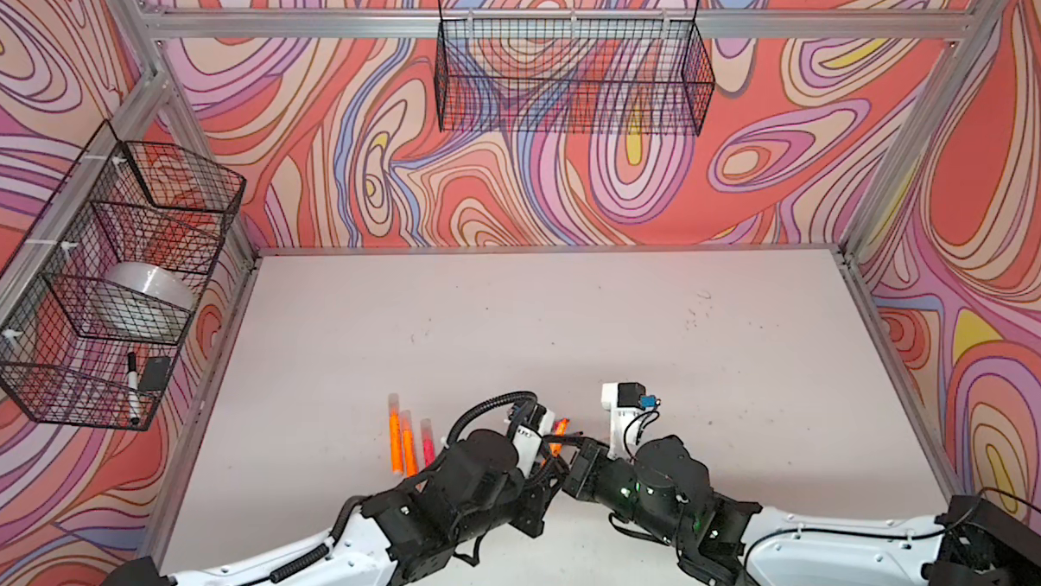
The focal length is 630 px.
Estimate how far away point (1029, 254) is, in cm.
83.9
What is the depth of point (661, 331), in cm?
111.6
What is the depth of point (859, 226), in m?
1.238
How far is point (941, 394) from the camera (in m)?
1.033
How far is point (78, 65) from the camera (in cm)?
80.2
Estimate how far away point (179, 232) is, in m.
0.792
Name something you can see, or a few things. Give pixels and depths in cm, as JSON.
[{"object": "white tape roll", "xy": [151, 287], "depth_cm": 74.3}]
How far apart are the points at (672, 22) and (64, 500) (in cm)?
101.7
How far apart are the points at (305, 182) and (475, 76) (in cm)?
37.5
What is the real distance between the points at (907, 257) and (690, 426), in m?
0.519
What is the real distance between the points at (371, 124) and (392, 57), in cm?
12.9
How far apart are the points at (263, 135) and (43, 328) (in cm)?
50.7
